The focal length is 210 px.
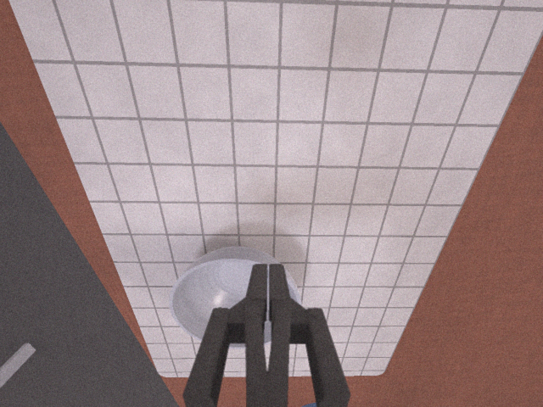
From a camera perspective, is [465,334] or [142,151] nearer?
[142,151]

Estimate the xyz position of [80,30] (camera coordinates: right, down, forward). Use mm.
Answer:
(-121, -110, 130)

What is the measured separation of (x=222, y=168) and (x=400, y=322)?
285 mm

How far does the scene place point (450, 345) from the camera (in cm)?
28.3

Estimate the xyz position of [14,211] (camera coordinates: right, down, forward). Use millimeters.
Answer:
(-1521, 48, 1221)

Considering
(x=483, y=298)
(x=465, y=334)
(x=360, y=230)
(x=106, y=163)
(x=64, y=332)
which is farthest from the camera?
(x=64, y=332)

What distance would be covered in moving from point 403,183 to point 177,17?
205 mm

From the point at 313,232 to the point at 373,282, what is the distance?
9.9cm

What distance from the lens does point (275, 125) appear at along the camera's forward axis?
0.157 metres

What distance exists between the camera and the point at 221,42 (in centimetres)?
13.4

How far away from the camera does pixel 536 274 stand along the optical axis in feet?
0.748

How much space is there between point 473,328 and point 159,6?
0.458 m

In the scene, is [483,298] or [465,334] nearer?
[483,298]

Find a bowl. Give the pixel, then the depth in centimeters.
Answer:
[219, 287], 22.2 centimeters

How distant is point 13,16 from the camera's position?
5.01 inches

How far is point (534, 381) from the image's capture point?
1.076 ft

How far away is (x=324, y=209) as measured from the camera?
0.188 meters

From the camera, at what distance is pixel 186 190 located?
178 mm
